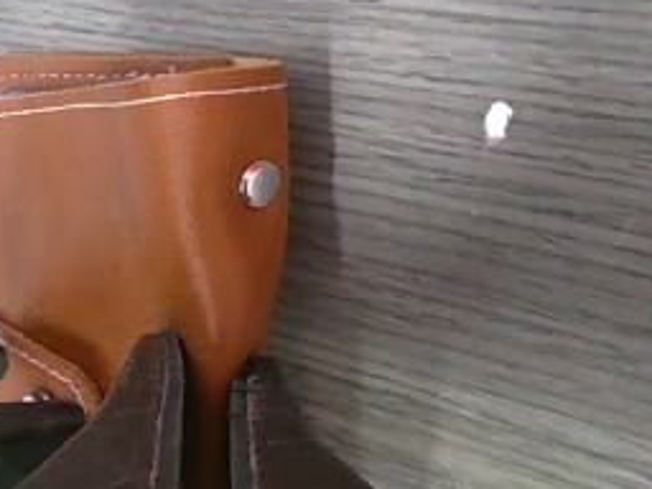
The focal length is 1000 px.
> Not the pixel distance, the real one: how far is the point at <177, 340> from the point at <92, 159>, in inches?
1.1
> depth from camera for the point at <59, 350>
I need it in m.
0.157
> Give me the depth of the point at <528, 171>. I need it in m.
0.133
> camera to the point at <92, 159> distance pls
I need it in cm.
14.1
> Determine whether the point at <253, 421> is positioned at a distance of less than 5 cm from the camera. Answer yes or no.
No.
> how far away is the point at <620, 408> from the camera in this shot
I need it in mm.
134
